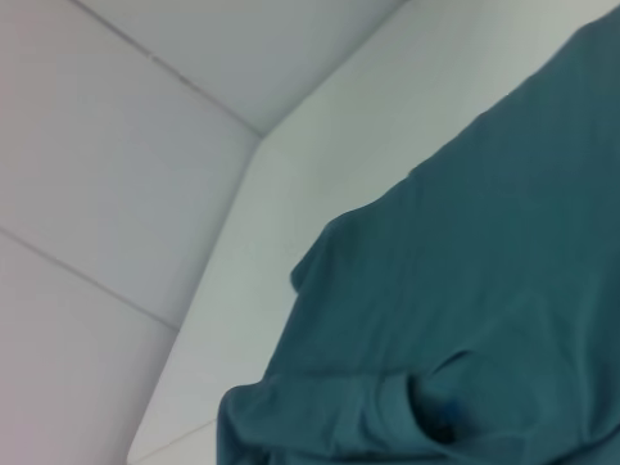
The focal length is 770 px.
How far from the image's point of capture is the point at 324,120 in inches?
42.34

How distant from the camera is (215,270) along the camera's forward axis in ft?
3.658

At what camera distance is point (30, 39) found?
115.6cm

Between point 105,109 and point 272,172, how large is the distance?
26.6 cm

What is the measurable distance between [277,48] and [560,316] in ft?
2.747

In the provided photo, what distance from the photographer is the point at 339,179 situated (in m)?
0.884

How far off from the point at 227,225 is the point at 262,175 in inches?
3.67

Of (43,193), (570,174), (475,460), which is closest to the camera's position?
(475,460)

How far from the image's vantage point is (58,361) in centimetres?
99.7

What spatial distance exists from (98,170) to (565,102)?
2.485ft

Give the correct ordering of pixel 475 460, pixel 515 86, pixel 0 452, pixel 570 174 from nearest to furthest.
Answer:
pixel 475 460 → pixel 570 174 → pixel 515 86 → pixel 0 452

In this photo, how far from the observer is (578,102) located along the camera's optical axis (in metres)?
0.538

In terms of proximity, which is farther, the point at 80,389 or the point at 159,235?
the point at 159,235

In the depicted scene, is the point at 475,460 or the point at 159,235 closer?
the point at 475,460

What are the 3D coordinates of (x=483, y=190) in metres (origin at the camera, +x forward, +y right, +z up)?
(0.582, 0.131, 0.032)

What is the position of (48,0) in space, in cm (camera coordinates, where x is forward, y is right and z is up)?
(119.4, -38.8, 34.4)

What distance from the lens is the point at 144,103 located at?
4.008 feet

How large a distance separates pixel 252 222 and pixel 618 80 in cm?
65.3

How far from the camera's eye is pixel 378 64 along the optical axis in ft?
3.308

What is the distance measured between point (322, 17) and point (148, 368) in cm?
54.4

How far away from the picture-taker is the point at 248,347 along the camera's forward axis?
822 mm

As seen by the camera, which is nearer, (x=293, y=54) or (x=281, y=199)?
(x=281, y=199)

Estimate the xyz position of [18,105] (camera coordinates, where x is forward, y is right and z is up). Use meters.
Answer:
(1.106, -0.400, 0.174)
